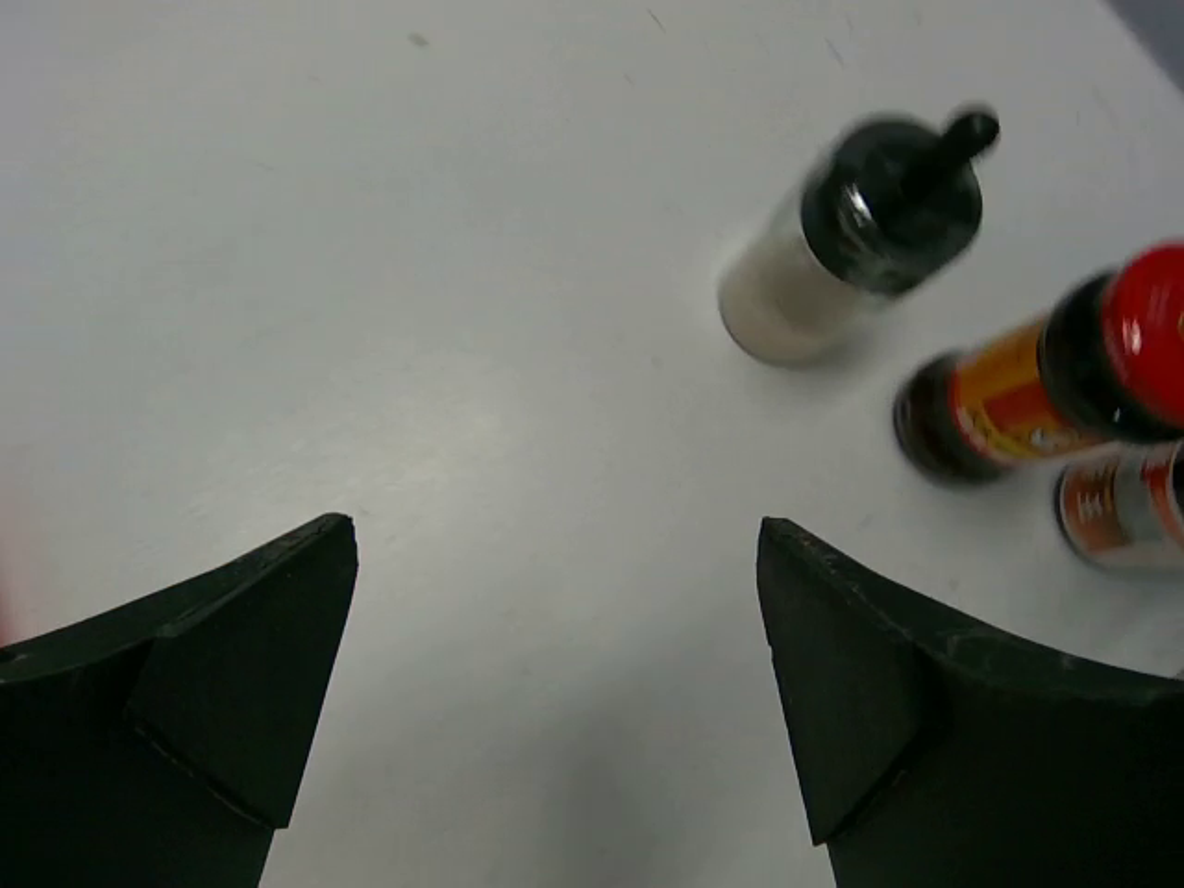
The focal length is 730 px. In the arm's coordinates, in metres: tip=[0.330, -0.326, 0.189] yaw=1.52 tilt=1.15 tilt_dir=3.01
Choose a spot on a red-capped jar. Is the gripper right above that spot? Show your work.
Red-capped jar: at (1083, 378)
Going straight down, the gripper lands at: (491, 590)
Error right in the image ≈ 0.195 m
Error up in the image ≈ 0.068 m
Image right, in the arm's axes = (cos(yaw), sin(yaw)) = (cos(1.52), sin(1.52)) = (0.051, 0.999)
Image up, in the arm's axes = (-sin(yaw), cos(yaw)) = (-0.999, 0.051)
Move = error right · image right + error up · image up = 0.195 · (0.051, 0.999) + 0.068 · (-0.999, 0.051) = (-0.058, 0.198) m
Goal = tip + move = (0.330, -0.326) + (-0.058, 0.198) = (0.272, -0.128) m
Distance to move = √((-0.058)² + 0.198²) = 0.206 m
Lined up (within 0.02 m)? 0.206 ≥ 0.02, so no
